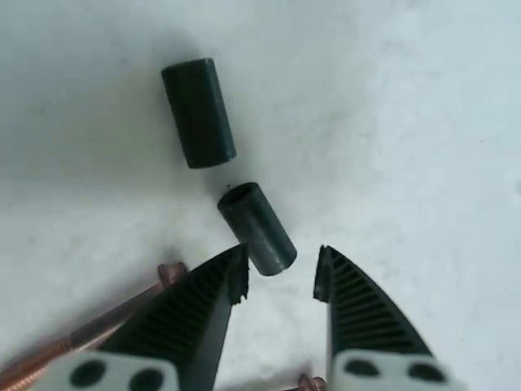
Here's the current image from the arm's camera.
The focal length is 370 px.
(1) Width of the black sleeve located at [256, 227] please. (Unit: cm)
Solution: Looks like 1.8 centimetres.
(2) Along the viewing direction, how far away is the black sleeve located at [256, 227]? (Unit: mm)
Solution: The depth is 140 millimetres.
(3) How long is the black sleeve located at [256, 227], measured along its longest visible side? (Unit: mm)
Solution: I'd guess 39 millimetres.
